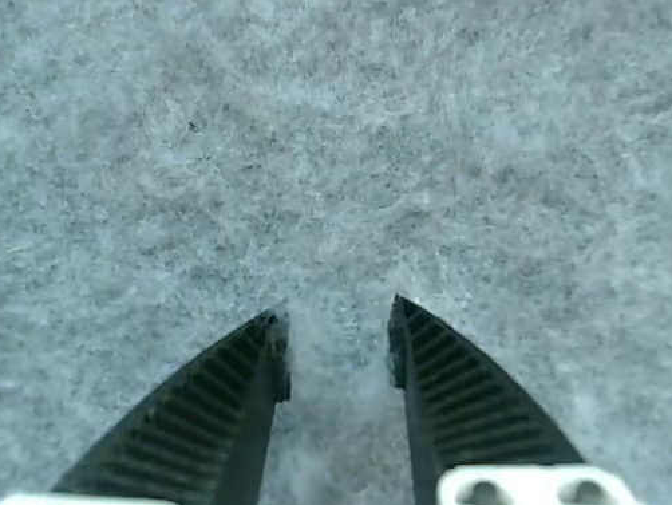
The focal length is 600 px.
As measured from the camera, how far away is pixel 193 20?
139 millimetres

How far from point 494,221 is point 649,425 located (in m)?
0.052

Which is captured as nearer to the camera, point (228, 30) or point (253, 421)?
point (253, 421)

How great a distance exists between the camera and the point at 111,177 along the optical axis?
0.138m

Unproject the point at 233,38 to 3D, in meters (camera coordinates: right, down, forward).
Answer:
(-0.024, -0.050, 0.138)

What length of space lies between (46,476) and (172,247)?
0.188ft

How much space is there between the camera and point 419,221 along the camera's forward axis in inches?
5.26

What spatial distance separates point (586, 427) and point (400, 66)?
87 mm

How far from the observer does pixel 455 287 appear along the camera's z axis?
132 mm

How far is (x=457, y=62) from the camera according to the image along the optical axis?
13.5 centimetres

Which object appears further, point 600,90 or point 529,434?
point 600,90

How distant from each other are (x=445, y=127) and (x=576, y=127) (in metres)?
0.028

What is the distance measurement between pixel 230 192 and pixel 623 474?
102 millimetres

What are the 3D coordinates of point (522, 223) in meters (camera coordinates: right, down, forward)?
(0.041, -0.006, 0.132)

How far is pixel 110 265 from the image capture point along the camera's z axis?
0.137 m

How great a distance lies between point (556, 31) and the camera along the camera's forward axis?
0.135 m

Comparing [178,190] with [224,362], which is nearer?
[224,362]

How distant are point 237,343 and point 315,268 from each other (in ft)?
0.094

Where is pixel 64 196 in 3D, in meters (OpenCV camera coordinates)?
(-0.062, -0.013, 0.138)

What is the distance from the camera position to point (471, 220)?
133 millimetres

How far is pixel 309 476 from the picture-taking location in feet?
0.432
